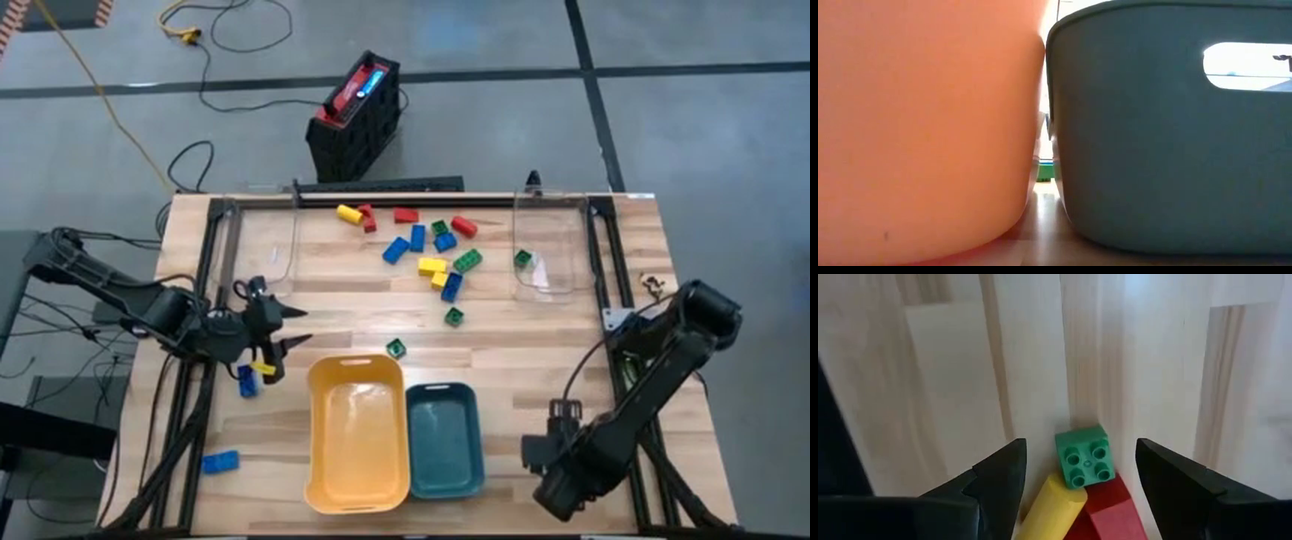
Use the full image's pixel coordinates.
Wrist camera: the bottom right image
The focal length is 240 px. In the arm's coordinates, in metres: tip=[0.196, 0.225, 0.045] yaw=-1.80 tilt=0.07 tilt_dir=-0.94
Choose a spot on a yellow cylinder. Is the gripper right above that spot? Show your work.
Yellow cylinder: at (1051, 507)
Spot straight below the gripper: (1071, 413)
Error right in the picture ≈ -0.013 m
Error up in the picture ≈ -0.058 m
Picture right, in the arm's axes = (cos(yaw), sin(yaw)) = (cos(-1.80), sin(-1.80)) = (-0.227, -0.974)
Picture up, in the arm's axes = (-sin(yaw), cos(yaw)) = (0.974, -0.227)
Move = error right · picture right + error up · picture up = -0.013 · (-0.227, -0.974) + (-0.058) · (0.974, -0.227) = (-0.054, 0.026) m
Target = tip + move = (0.196, 0.225) + (-0.054, 0.026) = (0.142, 0.251) m
Distance to move = √((-0.054)² + 0.026²) = 0.060 m
Lined up (within 0.02 m)? 0.060 ≥ 0.02, so no
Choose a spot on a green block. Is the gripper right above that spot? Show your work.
Green block: at (1083, 455)
Spot straight below the gripper: (1071, 413)
Error right in the picture ≈ 0.007 m
Error up in the picture ≈ -0.022 m
Picture right, in the arm's axes = (cos(yaw), sin(yaw)) = (cos(-1.80), sin(-1.80)) = (-0.227, -0.974)
Picture up, in the arm's axes = (-sin(yaw), cos(yaw)) = (0.974, -0.227)
Move = error right · picture right + error up · picture up = 0.007 · (-0.227, -0.974) + (-0.022) · (0.974, -0.227) = (-0.023, -0.002) m
Target = tip + move = (0.196, 0.225) + (-0.023, -0.002) = (0.173, 0.223) m
Distance to move = √((-0.023)² + (-0.002)²) = 0.023 m
Lined up (within 0.02 m)? 0.023 ≥ 0.02, so no
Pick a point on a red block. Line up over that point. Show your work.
Red block: at (1114, 511)
Spot straight below the gripper: (1071, 413)
Error right in the picture ≈ 0.028 m
Error up in the picture ≈ -0.060 m
Picture right, in the arm's axes = (cos(yaw), sin(yaw)) = (cos(-1.80), sin(-1.80)) = (-0.227, -0.974)
Picture up, in the arm's axes = (-sin(yaw), cos(yaw)) = (0.974, -0.227)
Move = error right · picture right + error up · picture up = 0.028 · (-0.227, -0.974) + (-0.060) · (0.974, -0.227) = (-0.065, -0.014) m
Target = tip + move = (0.196, 0.225) + (-0.065, -0.014) = (0.131, 0.211) m
Distance to move = √((-0.065)² + (-0.014)²) = 0.066 m
Lined up before moving (within 0.02 m)? 0.066 ≥ 0.02, so no
